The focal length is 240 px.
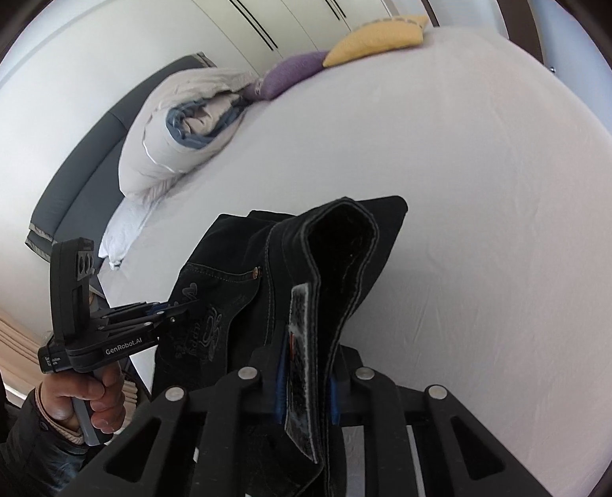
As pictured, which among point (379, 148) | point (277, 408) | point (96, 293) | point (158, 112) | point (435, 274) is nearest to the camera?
point (277, 408)

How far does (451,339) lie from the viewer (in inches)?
5.55

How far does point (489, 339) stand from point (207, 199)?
1.968 feet

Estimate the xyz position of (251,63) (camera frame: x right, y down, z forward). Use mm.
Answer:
(-591, -2079, 2072)

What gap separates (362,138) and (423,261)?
24.3 cm

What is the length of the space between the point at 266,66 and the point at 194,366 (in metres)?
2.828

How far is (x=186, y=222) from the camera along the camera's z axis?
557 millimetres

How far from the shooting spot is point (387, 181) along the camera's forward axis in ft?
0.879

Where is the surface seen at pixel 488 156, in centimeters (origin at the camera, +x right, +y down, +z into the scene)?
(20.7, -10.9, 20.5)

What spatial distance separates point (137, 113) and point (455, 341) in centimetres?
189.9

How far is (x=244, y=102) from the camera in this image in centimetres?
106.7

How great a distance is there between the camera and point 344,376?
78mm

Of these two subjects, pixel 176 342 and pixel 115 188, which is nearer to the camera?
pixel 176 342

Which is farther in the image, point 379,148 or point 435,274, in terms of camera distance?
point 379,148

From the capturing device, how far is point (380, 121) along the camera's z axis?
0.353 metres

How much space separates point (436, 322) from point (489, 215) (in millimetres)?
113

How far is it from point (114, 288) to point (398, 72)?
116.5cm

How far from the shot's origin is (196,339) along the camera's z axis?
0.208 m

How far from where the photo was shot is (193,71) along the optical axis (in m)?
0.901

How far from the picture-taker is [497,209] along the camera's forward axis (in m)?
0.172

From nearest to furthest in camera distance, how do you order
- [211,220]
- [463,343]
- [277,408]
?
1. [277,408]
2. [463,343]
3. [211,220]

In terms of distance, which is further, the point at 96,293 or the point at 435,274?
the point at 96,293

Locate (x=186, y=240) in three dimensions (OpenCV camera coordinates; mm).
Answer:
(-264, -21, 491)
